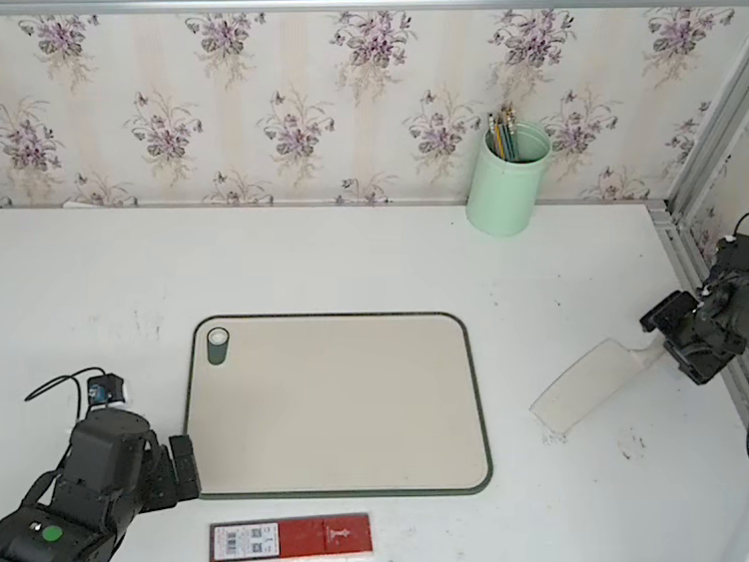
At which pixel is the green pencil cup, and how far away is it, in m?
(502, 198), 1.144 m
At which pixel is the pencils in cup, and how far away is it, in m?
(500, 136), 1.110 m
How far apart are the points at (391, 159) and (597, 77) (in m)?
0.335
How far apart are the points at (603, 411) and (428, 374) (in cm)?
23.8
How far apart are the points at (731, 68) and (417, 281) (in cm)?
56.7
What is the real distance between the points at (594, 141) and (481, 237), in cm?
23.9
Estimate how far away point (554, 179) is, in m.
1.244
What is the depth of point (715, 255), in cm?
88.4
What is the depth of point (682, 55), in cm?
107.3
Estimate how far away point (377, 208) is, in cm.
125.7
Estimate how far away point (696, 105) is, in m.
1.136
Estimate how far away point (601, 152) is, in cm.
120.3
